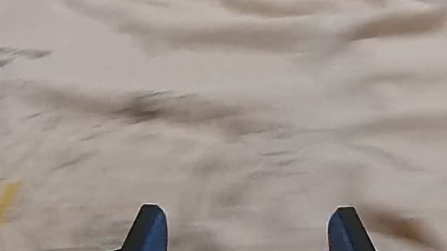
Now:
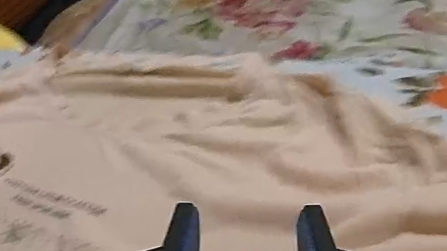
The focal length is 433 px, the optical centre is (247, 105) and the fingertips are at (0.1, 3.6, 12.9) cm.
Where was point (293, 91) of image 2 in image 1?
out of view
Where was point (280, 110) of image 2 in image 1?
out of view
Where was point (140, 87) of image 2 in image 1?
out of view
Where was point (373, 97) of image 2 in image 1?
out of view
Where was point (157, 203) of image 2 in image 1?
[104, 38]
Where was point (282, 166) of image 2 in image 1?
out of view
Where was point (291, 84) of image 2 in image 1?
out of view
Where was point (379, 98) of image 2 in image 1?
out of view
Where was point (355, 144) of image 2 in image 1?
out of view
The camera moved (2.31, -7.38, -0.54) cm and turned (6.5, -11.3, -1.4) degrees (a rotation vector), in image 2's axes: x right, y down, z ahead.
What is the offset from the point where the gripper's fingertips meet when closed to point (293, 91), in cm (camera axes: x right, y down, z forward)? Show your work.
Match in image 1: out of view, so can't triangulate
Depth by eye: about 31.5 cm
Right of the camera = (x - centre x) * depth / focal length = (293 - 247) * 31.5 / 433 = 3.3 cm
Down from the camera = (y - centre y) * depth / focal length = (91 - 105) * 31.5 / 433 = -1.0 cm
From the fingertips = (right, down, depth) - fingertips = (3.3, -1.0, 31.5) - (0.1, 3.6, 12.9) = (3.2, -4.6, 18.6) cm
Between the fingers? no
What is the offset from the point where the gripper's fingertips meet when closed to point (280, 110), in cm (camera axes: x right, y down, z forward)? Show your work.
Match in image 1: out of view, so can't triangulate
Depth by eye: about 30.5 cm
Right of the camera = (x - centre x) * depth / focal length = (280 - 247) * 30.5 / 433 = 2.3 cm
Down from the camera = (y - centre y) * depth / focal length = (110 - 105) * 30.5 / 433 = 0.4 cm
From the fingertips = (right, down, depth) - fingertips = (2.3, 0.4, 30.5) - (0.1, 3.6, 12.9) = (2.2, -3.2, 17.6) cm
Between the fingers? no
